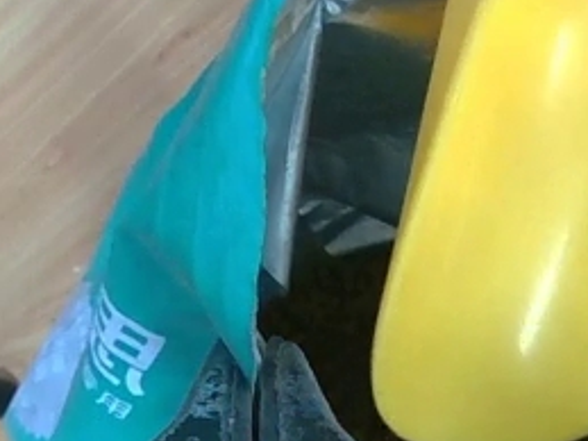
Looking at point (53, 269) and point (439, 233), what sits nearer the lens is point (439, 233).
In the comparison between point (548, 278) and point (200, 5), the closer to the camera is point (548, 278).
The camera sees point (153, 94) at a depth of 479 millimeters.
From point (53, 269) to point (507, 57) it is 374 millimeters.
